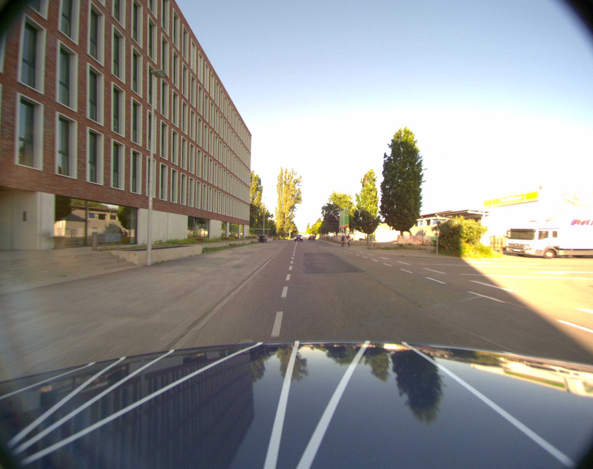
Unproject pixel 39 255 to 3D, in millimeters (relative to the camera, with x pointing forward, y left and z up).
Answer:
(8724, 10827, -776)

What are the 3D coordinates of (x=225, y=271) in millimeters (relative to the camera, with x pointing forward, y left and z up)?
(9149, 3167, -1528)

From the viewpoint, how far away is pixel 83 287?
618 cm

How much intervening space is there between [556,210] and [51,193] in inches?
1740

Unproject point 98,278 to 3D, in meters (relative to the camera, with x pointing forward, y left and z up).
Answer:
(7.28, 6.98, -1.45)

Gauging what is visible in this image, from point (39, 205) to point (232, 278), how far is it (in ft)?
31.3

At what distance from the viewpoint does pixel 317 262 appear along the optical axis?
478 inches

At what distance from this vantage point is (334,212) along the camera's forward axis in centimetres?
4989

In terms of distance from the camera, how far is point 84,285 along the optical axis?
20.8ft

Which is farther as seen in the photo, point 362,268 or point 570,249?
point 570,249

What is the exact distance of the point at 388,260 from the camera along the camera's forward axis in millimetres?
15875

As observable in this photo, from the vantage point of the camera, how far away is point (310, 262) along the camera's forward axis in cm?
1236

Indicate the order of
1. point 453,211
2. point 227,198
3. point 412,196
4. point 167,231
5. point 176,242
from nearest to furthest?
1. point 176,242
2. point 167,231
3. point 412,196
4. point 227,198
5. point 453,211

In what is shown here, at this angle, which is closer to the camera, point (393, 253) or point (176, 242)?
point (176, 242)

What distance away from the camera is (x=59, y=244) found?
9.78 meters

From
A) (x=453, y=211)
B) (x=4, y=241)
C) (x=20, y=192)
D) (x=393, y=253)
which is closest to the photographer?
(x=20, y=192)

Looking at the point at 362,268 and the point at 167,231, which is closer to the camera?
the point at 362,268

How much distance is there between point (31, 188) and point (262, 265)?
10.5 metres

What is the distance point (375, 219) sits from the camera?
37.0m

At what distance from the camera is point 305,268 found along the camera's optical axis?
10431 millimetres

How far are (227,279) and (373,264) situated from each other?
27.7ft

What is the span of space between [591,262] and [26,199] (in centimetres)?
3612

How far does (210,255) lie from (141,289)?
30.0ft
